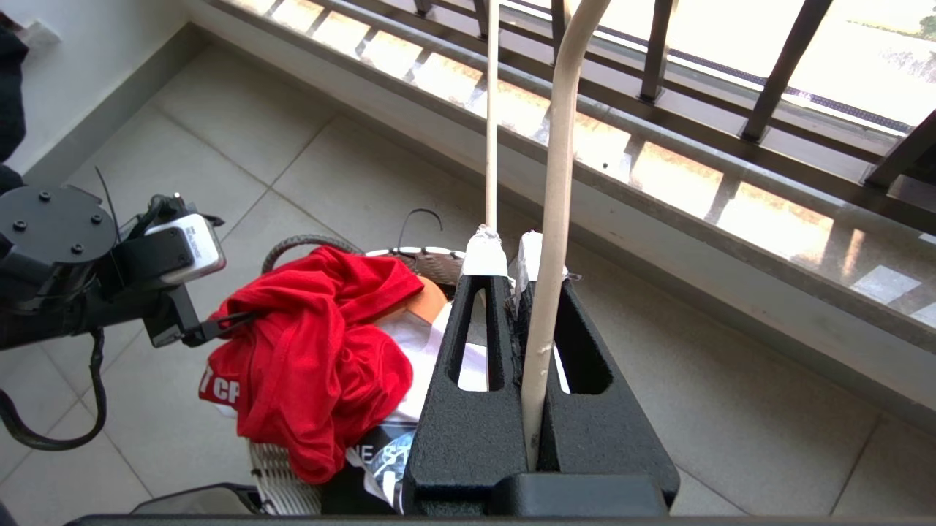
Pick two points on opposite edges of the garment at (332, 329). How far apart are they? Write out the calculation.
Actual span ≈ 23.7 cm
Endpoints: (238, 434), (395, 260)
Span in the image = √((395 - 238)² + (434 - 260)²) = 234 px
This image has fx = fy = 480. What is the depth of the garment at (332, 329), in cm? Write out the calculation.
Distance from the camera = focal length × actual span / span in the image = 480 × 23.7 / 234 = 48.6 cm
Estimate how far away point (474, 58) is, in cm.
76.1
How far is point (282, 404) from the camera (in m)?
0.44
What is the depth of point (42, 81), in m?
1.19
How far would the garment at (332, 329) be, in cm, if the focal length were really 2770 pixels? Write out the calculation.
Distance from the camera = focal length × actual span / span in the image = 2770 × 23.7 / 234 = 280.6 cm
